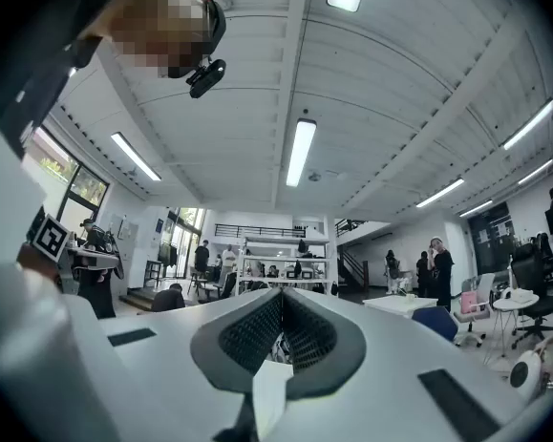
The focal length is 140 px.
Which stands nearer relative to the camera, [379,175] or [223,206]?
[379,175]

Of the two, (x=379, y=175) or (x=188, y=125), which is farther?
(x=379, y=175)

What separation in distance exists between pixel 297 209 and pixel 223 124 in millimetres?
2634

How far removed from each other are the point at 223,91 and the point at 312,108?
101.8cm

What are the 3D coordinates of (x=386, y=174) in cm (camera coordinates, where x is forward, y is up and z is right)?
(208.0, 82.1, 192.1)

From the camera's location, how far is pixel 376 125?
140.7 centimetres

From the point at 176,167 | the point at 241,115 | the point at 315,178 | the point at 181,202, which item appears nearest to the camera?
the point at 241,115

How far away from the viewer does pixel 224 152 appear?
211.7cm

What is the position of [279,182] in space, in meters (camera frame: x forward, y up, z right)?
(2.906, 0.786, 0.056)

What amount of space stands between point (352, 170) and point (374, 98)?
132.9 centimetres

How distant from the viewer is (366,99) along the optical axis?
3.721ft

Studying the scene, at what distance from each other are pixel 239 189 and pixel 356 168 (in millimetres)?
2477

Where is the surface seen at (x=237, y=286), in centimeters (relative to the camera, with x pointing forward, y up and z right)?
(249.1, -120.9, -72.4)

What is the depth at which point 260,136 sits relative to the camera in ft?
5.953

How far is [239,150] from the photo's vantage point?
208.7 cm

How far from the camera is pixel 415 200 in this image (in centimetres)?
291.9

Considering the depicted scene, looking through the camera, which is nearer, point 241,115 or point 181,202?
point 241,115

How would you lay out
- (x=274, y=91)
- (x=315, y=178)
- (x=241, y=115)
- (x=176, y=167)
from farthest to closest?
(x=176, y=167), (x=315, y=178), (x=241, y=115), (x=274, y=91)

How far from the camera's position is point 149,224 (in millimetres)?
3742

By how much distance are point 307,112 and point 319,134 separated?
0.381 m

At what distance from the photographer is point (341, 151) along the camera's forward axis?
1.938 meters

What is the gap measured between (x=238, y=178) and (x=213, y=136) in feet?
3.503

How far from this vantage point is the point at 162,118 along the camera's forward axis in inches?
55.84
